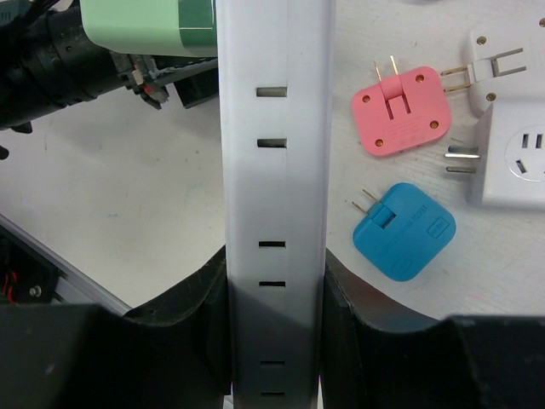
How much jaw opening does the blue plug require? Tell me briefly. Approximately 6.3 centimetres.
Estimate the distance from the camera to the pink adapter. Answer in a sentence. The camera is 24.6 centimetres from the pink adapter.
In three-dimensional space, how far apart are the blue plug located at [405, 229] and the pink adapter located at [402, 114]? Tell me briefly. About 8.5 centimetres.
